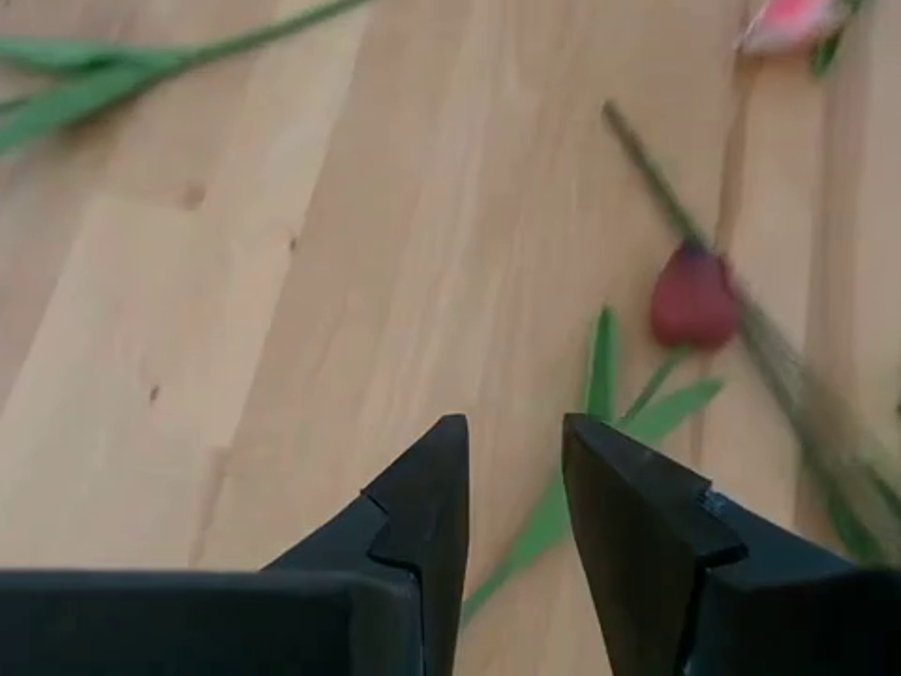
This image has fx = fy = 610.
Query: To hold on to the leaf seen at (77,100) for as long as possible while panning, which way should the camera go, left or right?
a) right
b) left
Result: b
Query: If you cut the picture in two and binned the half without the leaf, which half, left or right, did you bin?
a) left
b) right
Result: b
